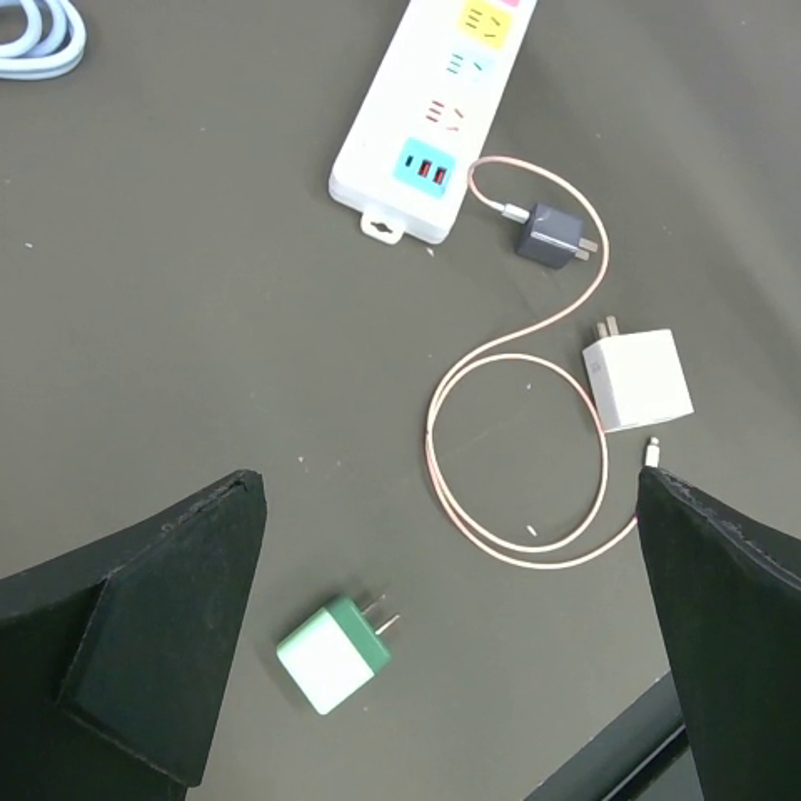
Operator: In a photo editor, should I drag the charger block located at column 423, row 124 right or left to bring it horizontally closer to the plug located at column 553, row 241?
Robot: right
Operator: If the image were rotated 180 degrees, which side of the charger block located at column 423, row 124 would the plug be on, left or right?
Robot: left
